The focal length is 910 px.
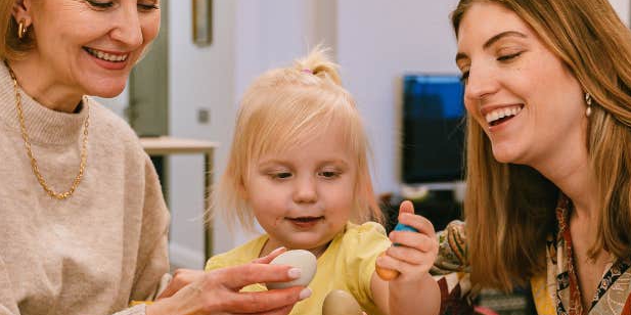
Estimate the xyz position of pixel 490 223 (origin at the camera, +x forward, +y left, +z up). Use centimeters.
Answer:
(163, -31, -12)

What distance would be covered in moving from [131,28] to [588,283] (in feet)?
2.90

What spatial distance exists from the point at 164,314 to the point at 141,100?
6914 mm

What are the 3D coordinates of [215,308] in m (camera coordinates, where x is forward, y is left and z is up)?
(1.24, 0.14, -0.20)

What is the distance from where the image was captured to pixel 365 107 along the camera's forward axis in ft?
21.2

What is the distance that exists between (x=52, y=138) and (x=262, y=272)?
0.60 m

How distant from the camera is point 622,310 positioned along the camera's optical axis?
4.58 feet

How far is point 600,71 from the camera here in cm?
145

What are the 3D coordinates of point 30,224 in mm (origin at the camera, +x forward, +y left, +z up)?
(1508, 467, -109)

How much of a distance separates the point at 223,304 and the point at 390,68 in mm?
5342

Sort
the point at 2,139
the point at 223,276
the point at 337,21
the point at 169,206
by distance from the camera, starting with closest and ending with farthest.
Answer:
the point at 223,276 < the point at 2,139 < the point at 337,21 < the point at 169,206

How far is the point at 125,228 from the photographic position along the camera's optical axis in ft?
5.76

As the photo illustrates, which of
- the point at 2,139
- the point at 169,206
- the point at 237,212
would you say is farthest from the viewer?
the point at 169,206

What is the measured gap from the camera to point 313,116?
172 centimetres

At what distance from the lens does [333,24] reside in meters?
6.30

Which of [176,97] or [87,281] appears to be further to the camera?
[176,97]

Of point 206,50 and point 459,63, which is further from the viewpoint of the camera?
point 206,50

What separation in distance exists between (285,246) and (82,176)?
0.43 m

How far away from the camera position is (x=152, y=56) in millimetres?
7687

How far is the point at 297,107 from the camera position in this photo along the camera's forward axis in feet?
5.67

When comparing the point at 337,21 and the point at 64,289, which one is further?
the point at 337,21

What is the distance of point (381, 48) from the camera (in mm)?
6426

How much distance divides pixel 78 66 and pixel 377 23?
4.96 m
